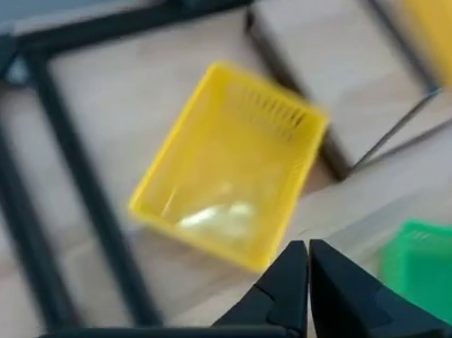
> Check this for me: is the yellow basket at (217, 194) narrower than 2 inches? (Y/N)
N
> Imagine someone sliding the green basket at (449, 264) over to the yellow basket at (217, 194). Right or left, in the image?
left
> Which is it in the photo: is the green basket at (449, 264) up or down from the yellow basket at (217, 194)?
down
